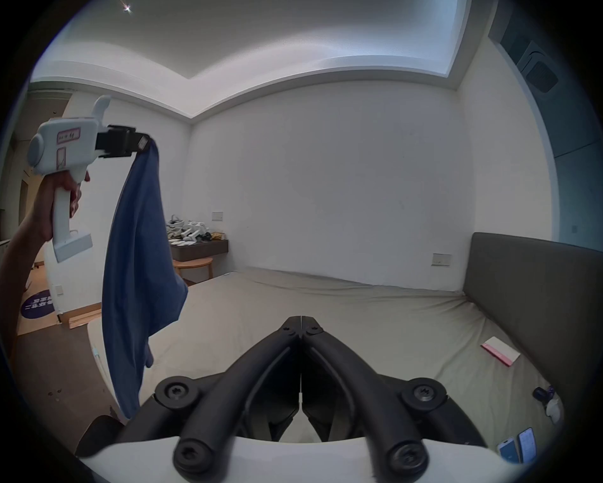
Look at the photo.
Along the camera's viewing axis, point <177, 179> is 1969 millimeters out.
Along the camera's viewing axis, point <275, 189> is 1584 millimeters out.
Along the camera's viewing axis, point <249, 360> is 64 millimeters out.
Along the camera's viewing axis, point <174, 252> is 1328 millimeters out.
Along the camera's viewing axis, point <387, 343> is 629 millimeters out.
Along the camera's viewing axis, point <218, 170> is 1808 millimeters out.
